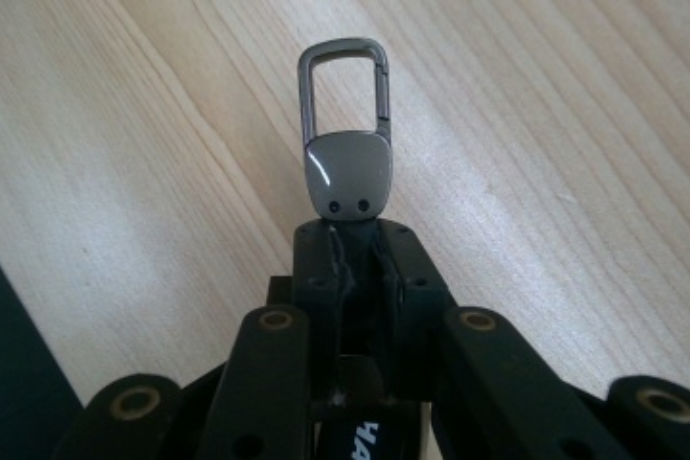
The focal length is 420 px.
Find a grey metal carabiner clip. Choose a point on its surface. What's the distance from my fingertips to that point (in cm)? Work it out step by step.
Where the fingertips would meet: at (348, 254), depth ≈ 11.2 cm
Grey metal carabiner clip: at (347, 156), depth ≈ 8.4 cm
Forward = object depth - fingertip depth = 8.4 - 11.2 = -2.8 cm
Right of the fingertips ≈ -0.2 cm
Down from the fingertips ≈ -2.1 cm
Total distance = √(forward² + right² + down²) = √((-2.8)² + (-0.2)² + (-2.1)²) = 3.5 cm
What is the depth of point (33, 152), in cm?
14.7
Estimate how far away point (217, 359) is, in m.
0.140
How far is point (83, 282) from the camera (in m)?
0.143
